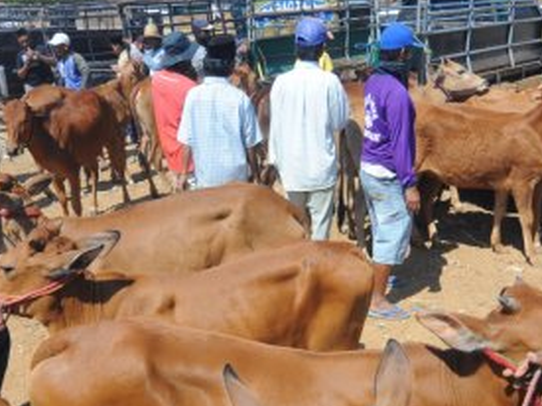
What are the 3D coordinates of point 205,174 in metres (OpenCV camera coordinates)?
(-0.62, -0.25, 7.05)

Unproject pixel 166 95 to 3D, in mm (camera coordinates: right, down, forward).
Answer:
(-1206, -1229, 8663)

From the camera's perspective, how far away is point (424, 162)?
8240mm

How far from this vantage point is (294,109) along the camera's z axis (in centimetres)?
620

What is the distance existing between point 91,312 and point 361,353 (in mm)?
1980

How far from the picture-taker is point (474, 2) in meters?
12.1

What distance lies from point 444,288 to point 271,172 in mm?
3061

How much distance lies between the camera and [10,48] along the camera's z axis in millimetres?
19339

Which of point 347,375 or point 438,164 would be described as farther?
point 438,164

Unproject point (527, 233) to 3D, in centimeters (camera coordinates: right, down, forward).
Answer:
(291, 35, 768)

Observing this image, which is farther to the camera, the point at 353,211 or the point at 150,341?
the point at 353,211

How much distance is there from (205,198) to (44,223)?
5.52ft

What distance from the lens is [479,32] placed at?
11.9m

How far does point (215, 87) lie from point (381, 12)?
6744 mm

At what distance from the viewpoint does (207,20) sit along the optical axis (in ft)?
57.5

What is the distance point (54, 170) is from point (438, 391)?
828cm

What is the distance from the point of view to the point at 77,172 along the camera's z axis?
34.6ft

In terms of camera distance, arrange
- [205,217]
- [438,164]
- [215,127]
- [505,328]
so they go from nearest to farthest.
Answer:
[505,328] < [205,217] < [215,127] < [438,164]

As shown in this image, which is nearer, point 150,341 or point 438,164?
point 150,341

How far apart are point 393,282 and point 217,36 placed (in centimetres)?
889

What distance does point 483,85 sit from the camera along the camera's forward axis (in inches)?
410

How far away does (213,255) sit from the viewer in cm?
587

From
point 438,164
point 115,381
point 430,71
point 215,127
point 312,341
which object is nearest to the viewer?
point 115,381
